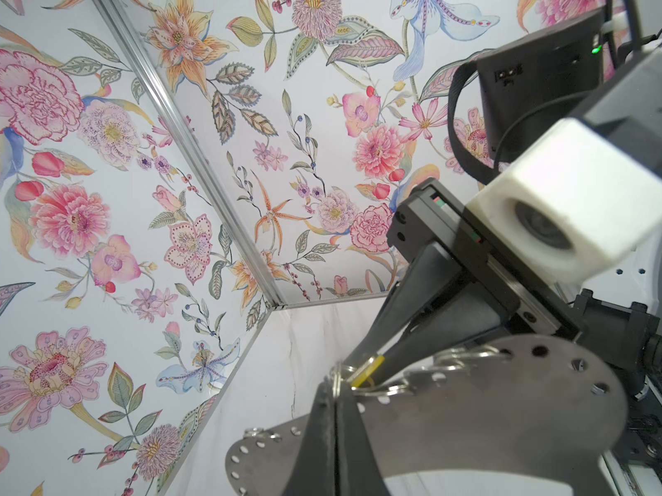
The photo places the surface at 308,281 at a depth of 36 inches.
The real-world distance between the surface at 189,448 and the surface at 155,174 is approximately 24 inches.
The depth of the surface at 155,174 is 27 inches.
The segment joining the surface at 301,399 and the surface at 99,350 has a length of 16 inches.
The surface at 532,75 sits 6 inches from the camera.
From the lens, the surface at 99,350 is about 22 inches away.
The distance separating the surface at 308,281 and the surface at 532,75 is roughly 32 inches.
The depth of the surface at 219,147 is 30 inches.
